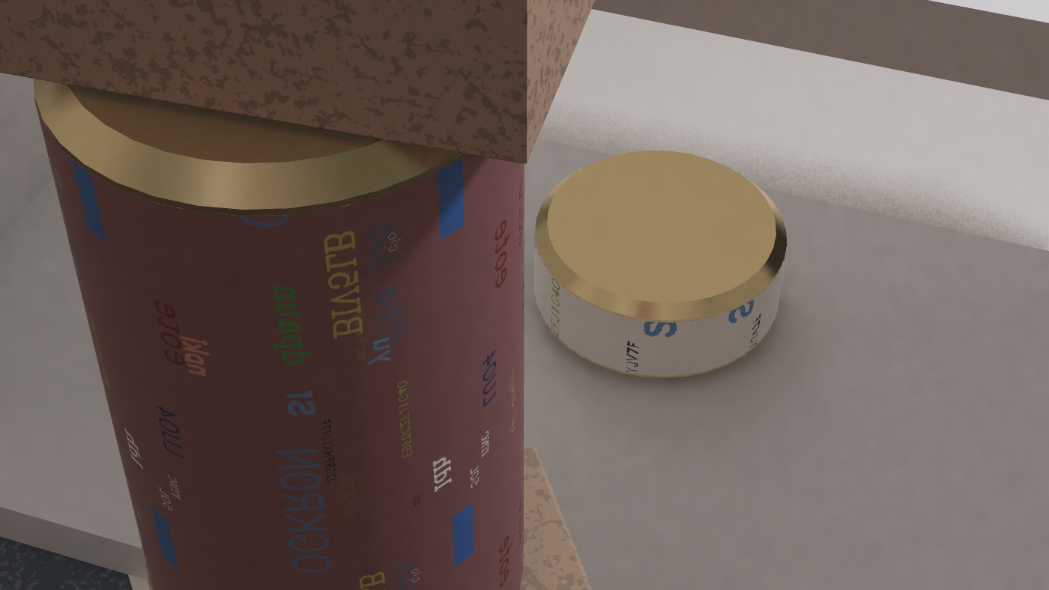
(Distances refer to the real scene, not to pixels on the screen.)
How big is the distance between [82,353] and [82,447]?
0.04 m

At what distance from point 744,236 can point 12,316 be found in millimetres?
253

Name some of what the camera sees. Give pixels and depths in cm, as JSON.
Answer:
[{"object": "can", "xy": [658, 263], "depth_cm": 57.7}]

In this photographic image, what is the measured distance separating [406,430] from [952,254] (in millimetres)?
420

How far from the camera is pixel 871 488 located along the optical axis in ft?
1.82

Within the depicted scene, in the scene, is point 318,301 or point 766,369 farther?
point 766,369

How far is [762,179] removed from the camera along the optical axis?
2.255ft

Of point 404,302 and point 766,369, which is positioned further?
point 766,369

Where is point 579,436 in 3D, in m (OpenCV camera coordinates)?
(0.018, 0.046, 0.569)

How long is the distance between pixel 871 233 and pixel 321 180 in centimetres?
45.1

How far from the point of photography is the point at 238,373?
0.24 m

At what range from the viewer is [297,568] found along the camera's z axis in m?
0.26

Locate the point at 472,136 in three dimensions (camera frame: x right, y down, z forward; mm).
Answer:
(-6, -19, 213)

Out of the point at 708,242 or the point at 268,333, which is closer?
the point at 268,333

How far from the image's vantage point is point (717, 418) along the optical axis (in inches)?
22.63

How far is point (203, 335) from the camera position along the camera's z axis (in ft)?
0.76

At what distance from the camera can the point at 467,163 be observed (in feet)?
0.74

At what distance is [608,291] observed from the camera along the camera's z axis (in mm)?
567
